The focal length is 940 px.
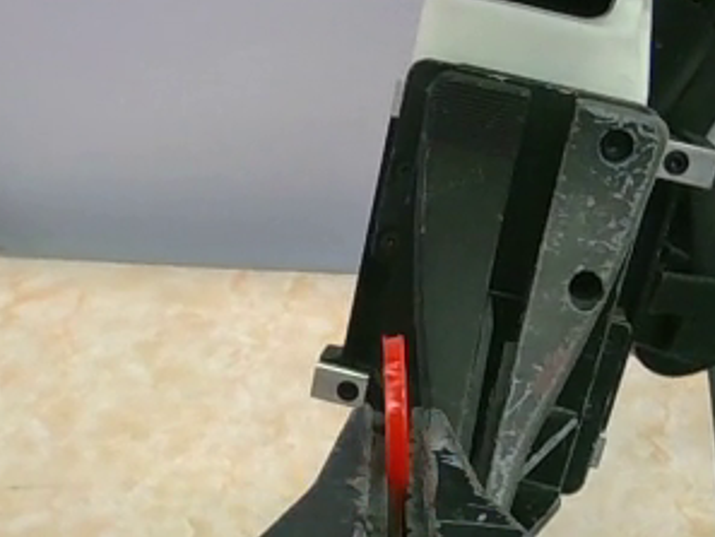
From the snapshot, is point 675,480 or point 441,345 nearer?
point 441,345

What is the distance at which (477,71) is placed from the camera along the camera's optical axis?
0.220 meters

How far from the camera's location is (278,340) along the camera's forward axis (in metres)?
0.714

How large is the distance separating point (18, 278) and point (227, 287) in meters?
0.194

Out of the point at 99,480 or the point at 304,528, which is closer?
the point at 304,528

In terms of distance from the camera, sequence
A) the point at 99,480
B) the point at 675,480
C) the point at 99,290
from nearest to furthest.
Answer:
1. the point at 675,480
2. the point at 99,480
3. the point at 99,290

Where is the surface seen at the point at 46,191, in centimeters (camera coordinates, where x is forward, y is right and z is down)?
(91.0, -29.5, -7.3)

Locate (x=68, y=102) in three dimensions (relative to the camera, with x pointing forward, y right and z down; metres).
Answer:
(0.852, -0.256, -0.147)

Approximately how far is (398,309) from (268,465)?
39.4cm

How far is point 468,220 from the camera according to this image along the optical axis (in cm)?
20.5

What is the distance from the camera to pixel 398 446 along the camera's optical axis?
12.3 cm

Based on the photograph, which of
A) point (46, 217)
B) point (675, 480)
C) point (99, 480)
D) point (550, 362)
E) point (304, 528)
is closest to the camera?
point (304, 528)

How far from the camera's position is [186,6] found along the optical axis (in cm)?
77.7

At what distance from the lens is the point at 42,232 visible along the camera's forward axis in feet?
3.072

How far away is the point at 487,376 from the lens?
19.8 centimetres

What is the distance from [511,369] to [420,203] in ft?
0.138

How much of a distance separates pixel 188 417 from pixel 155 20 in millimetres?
342

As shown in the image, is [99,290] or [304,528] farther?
[99,290]

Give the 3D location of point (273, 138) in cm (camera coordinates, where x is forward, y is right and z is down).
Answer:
(82.0, -7.2, -11.1)

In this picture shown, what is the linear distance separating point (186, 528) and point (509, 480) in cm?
41.2

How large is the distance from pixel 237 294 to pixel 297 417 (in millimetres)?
172

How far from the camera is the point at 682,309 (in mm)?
304

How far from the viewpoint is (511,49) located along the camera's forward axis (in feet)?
0.735
